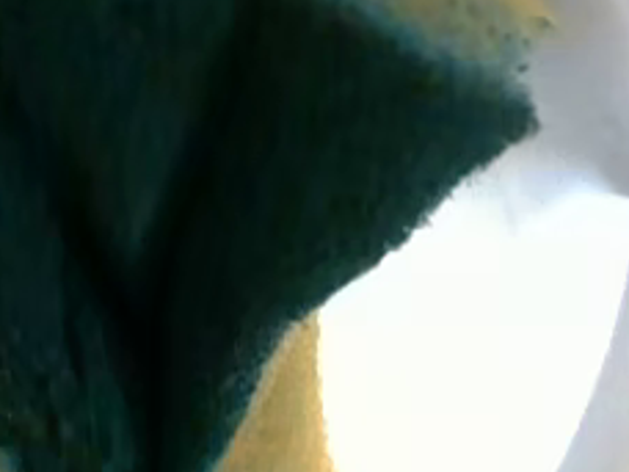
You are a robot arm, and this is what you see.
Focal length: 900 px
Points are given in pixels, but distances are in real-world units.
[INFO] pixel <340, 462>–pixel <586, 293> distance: 56 millimetres
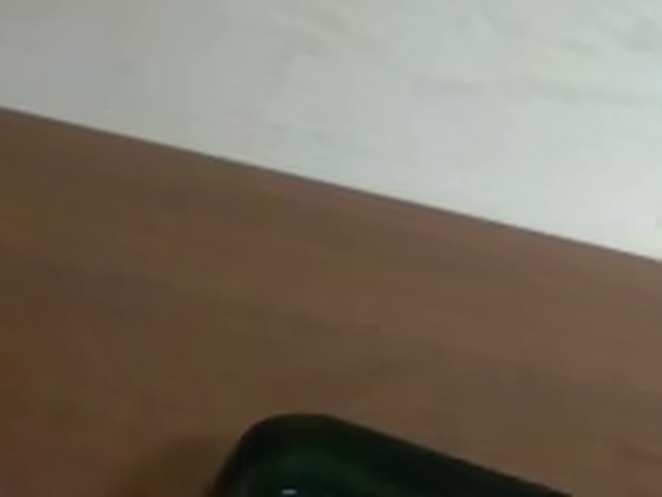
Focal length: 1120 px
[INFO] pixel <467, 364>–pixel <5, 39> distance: 313 millimetres
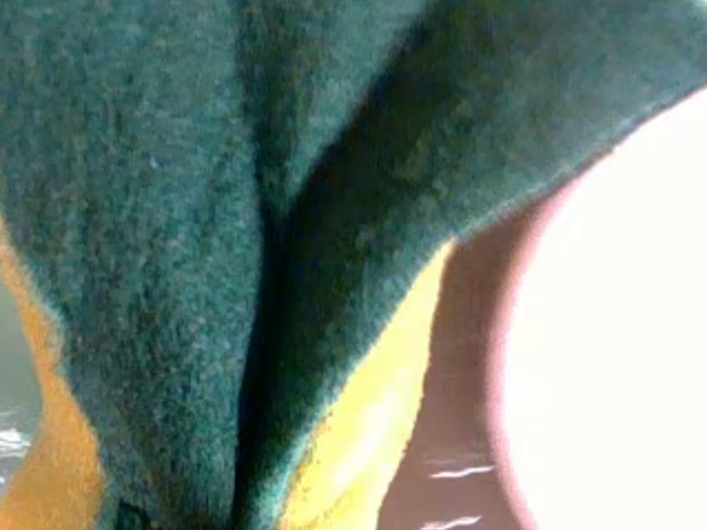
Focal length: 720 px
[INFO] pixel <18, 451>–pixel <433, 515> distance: 135 millimetres
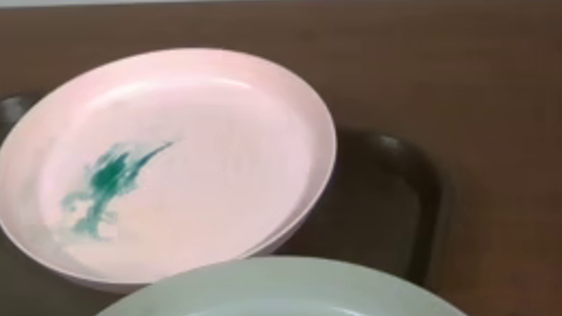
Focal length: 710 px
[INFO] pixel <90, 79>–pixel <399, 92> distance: 206 millimetres
